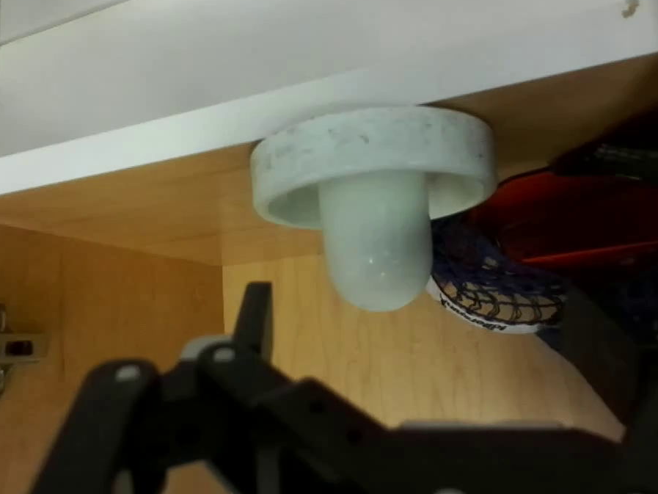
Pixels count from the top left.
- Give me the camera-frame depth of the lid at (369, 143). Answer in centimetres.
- Close to 18 centimetres.
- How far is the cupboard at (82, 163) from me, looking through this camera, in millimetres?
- Approximately 232 millimetres.
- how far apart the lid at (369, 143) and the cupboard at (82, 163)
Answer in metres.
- It's about 0.13 metres.
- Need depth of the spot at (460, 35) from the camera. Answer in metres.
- 0.50 metres.
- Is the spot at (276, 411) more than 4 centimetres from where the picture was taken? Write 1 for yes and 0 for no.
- 1
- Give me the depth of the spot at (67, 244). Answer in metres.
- 0.34 metres, roughly.
